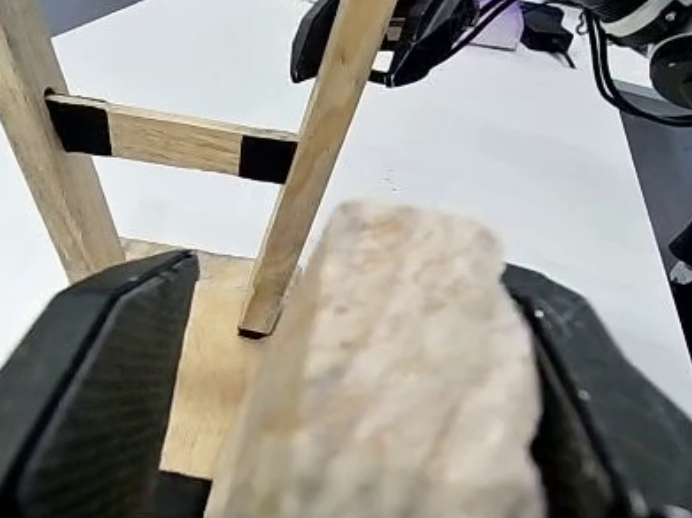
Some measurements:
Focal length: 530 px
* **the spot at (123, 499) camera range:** 6.6 centimetres
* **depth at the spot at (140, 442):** 7.1 centimetres
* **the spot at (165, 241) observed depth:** 42.1 centimetres
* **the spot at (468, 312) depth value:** 6.9 centimetres
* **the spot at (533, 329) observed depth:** 6.8 centimetres
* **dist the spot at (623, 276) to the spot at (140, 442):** 49.2 centimetres
